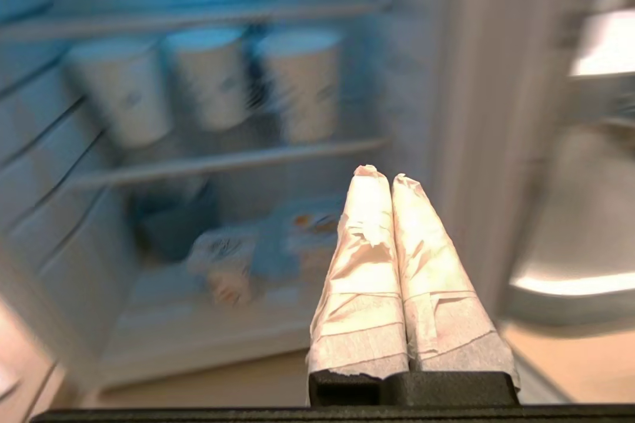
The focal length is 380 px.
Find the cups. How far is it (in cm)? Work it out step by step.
Pixel: (299, 82)
Edges: (300, 30), (300, 142)
Span in pixels = 142 - 30 = 112 px
True span ~ 10.6 cm
Distance from the camera = focal length * true span / span in pixels = 380 * 10.6 / 112 = 36.0 cm
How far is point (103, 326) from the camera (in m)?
0.39
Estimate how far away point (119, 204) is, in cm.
42.7
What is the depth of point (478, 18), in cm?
18.8
